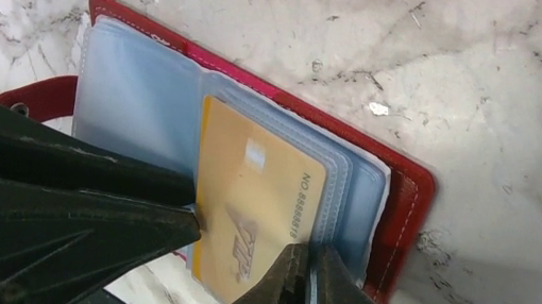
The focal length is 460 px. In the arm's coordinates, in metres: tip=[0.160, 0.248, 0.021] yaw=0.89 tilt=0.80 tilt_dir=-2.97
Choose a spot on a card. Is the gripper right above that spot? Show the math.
Card: at (259, 182)
Where the gripper would land: (333, 242)
Gap right in the picture ≈ -0.024 m
Gap up in the picture ≈ 0.020 m
Picture right, in the arm's axes = (cos(yaw), sin(yaw)) = (cos(0.89), sin(0.89)) = (0.629, 0.777)
Picture up, in the arm's axes = (-sin(yaw), cos(yaw)) = (-0.777, 0.629)
Move = gap right × picture right + gap up × picture up = -0.024 × (0.629, 0.777) + 0.020 × (-0.777, 0.629) = (-0.031, -0.006) m
New position = tip + move = (0.160, 0.248) + (-0.031, -0.006) = (0.129, 0.242) m
Length of the move = √((-0.031)² + (-0.006)²) = 0.032 m
Lined up (within 0.02 m)? 0.032 ≥ 0.02, so no
